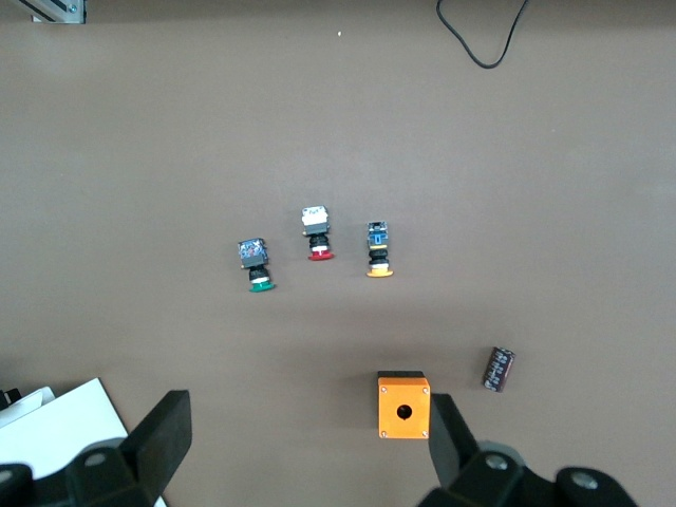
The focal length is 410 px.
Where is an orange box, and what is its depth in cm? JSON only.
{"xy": [405, 396], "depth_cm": 57.9}
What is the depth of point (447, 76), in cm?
60.9
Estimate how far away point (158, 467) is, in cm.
12.4
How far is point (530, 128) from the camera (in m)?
0.61
